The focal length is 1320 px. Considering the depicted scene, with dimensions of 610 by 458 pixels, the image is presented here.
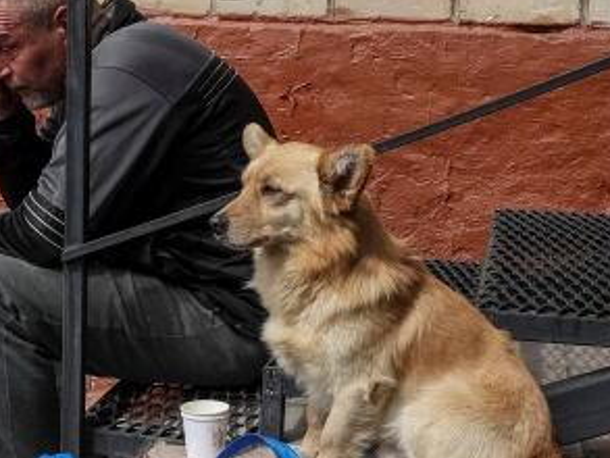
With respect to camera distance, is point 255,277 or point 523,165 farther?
point 523,165

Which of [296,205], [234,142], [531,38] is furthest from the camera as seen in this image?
[531,38]

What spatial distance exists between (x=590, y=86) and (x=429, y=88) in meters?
0.50

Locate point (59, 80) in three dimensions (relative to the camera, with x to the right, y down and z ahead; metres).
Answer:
(-0.66, -0.40, 3.52)

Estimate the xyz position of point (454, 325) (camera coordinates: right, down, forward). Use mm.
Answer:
(312, 205, 2847)

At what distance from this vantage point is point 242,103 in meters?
3.48

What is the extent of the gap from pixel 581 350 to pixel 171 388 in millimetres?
1185

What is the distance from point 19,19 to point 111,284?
75 centimetres

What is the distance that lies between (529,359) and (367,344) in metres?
1.12

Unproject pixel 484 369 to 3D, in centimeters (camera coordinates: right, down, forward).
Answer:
(37, 29, 280)

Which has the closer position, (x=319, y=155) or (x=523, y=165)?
(x=319, y=155)

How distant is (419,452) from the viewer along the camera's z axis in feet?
9.09

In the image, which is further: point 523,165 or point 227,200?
point 523,165

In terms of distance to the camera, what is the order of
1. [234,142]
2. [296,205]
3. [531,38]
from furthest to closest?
[531,38], [234,142], [296,205]

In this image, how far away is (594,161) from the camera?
14.6 feet

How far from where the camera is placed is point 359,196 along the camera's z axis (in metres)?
2.81

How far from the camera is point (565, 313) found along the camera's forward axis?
2.80 metres

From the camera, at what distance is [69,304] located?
282cm

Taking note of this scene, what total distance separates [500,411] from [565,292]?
405mm

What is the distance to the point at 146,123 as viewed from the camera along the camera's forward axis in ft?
10.5

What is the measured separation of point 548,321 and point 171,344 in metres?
0.96

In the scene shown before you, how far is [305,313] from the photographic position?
2.82 meters

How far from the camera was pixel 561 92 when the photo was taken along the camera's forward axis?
438 cm
